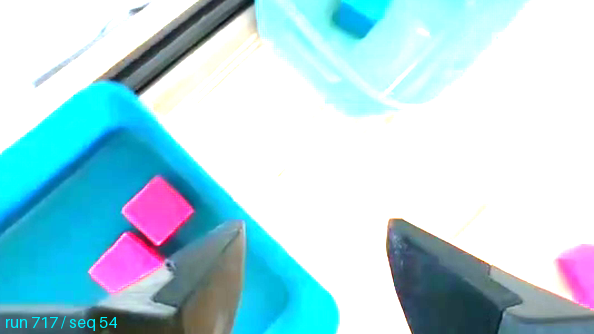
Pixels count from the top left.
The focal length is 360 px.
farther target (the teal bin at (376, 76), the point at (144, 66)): the teal bin at (376, 76)
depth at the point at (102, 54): 0.239 m
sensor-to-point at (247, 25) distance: 0.270 m
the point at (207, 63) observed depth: 0.260 m
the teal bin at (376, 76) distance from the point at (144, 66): 0.169 m
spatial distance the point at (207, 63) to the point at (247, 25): 0.042 m
